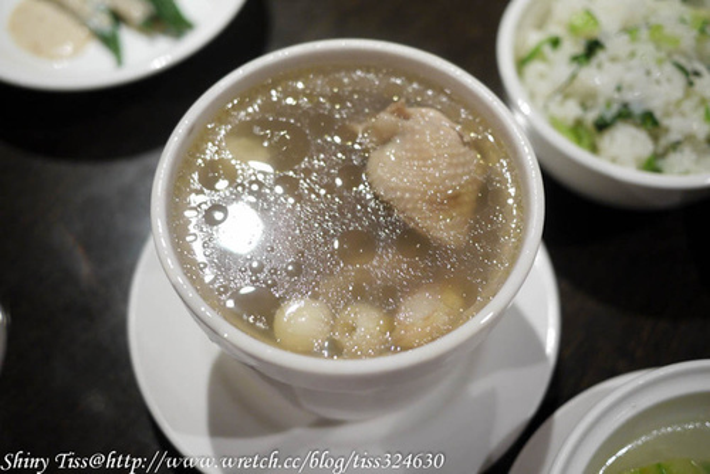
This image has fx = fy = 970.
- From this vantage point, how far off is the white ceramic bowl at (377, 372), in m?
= 0.274
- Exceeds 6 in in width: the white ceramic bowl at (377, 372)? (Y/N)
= N.
